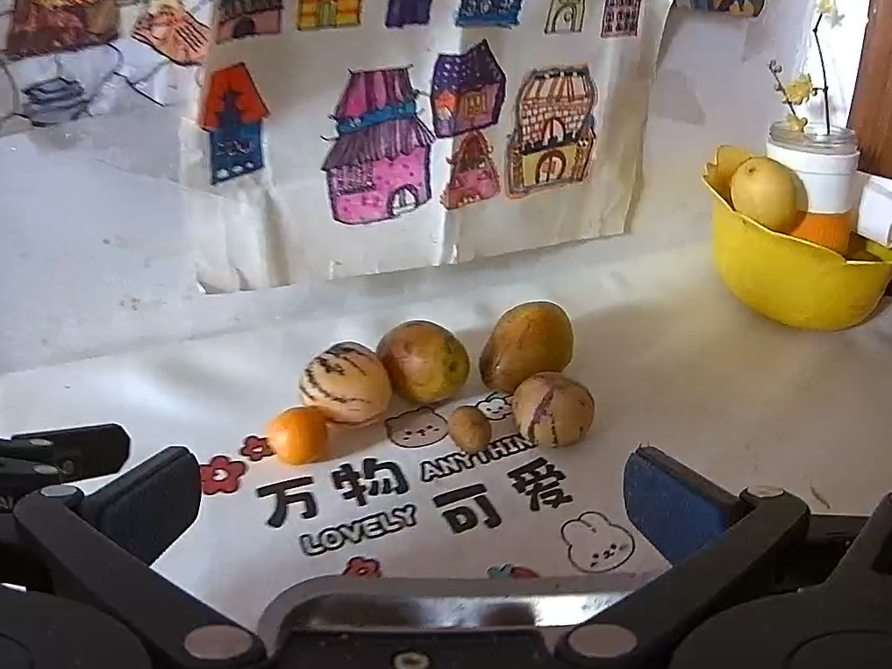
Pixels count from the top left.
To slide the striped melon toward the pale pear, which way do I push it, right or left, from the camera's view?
right

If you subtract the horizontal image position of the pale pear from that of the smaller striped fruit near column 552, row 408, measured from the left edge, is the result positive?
no

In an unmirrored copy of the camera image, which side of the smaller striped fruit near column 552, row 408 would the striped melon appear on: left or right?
left

